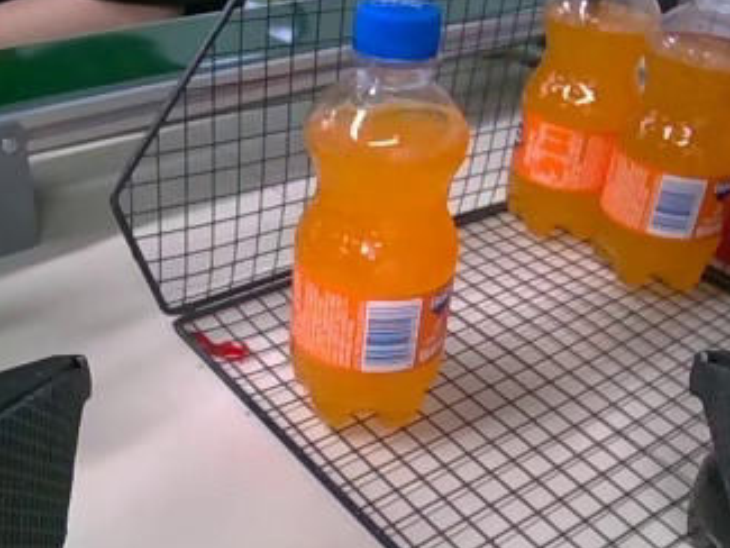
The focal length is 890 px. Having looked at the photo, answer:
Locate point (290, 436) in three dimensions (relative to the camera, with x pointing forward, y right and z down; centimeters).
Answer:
(35.1, -3.0, 6.5)

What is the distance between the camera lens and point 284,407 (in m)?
0.366

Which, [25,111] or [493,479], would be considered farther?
[25,111]

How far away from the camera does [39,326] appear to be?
0.398 metres

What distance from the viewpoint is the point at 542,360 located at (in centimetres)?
41.2

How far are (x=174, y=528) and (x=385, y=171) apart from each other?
14.5cm

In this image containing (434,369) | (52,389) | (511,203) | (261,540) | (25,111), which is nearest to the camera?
(52,389)

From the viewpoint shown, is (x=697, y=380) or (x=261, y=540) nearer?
(x=697, y=380)

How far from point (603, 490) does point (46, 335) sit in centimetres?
24.8

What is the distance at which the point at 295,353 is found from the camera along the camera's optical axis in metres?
0.352

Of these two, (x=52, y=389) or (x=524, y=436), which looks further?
(x=524, y=436)

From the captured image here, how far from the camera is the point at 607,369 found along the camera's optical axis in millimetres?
410

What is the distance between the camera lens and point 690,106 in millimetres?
420

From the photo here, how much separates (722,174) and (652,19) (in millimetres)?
85

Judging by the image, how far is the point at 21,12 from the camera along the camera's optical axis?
0.843 meters

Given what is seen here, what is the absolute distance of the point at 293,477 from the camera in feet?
1.096

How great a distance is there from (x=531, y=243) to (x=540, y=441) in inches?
6.34

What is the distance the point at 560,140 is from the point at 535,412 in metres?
0.158

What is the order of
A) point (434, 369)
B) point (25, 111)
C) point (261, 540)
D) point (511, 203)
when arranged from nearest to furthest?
point (261, 540) → point (434, 369) → point (25, 111) → point (511, 203)

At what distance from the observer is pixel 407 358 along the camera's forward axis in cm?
33.6

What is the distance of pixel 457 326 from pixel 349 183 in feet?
0.466

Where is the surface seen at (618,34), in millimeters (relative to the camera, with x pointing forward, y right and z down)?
(449, 123, -116)

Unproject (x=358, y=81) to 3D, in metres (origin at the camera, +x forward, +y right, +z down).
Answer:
(0.310, -0.003, -0.066)
